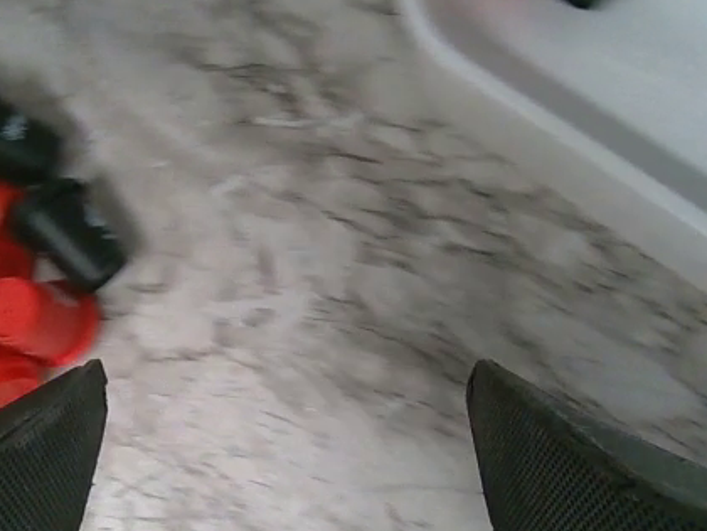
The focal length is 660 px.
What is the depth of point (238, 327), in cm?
27.4
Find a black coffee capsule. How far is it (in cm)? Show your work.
Location: (54, 219)
Edge pixels: (29, 190), (113, 274)
Size in pixels = sqrt((113 - 29)**2 + (274 - 190)**2) = 119 px
True size ~ 4.6 cm
Distance from the camera = focal length * true size / size in pixels = 660 * 4.6 / 119 = 25.5 cm
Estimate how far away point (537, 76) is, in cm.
27.4
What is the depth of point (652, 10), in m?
0.272
